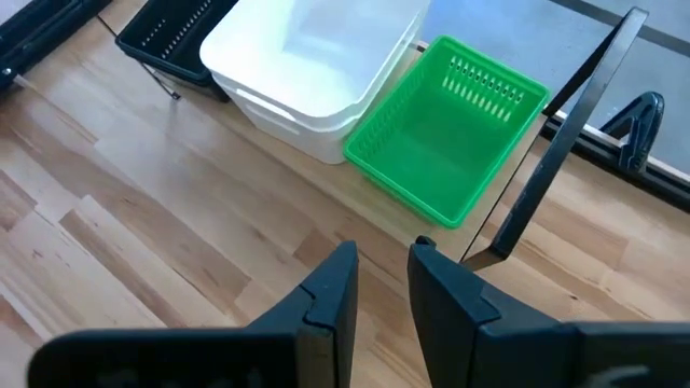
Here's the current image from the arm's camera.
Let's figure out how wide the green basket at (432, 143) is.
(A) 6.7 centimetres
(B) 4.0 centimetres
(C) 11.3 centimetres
C
